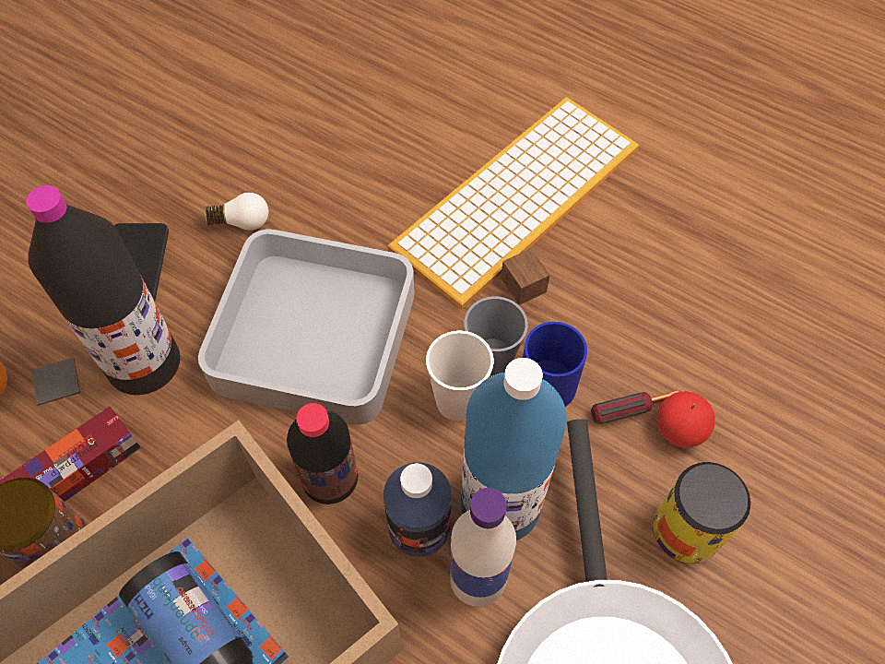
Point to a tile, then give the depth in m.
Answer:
(55, 381), 1.053 m

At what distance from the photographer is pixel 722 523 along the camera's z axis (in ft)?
2.82

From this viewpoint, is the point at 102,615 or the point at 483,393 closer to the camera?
the point at 483,393

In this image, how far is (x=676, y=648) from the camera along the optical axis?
90.2 centimetres

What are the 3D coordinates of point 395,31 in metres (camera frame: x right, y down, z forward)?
(-0.071, -0.455, 1.354)

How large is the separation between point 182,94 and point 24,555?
27.63 inches

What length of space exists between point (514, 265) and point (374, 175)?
0.830 feet

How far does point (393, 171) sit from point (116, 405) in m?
0.47

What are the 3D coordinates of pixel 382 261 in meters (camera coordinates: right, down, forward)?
(-0.074, -0.087, 1.098)

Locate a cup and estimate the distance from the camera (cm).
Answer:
(498, 328), 106.6 cm

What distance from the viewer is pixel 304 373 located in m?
1.06

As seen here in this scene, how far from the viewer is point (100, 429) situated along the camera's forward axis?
980 mm

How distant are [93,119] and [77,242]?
509 millimetres

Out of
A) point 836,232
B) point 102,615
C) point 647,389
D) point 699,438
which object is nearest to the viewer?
point 102,615

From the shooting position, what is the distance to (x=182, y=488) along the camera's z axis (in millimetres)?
897

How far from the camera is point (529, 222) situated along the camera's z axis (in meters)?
1.15

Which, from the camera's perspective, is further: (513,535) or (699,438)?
(699,438)

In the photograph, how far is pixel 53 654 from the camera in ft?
2.86

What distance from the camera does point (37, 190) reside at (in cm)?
80.5
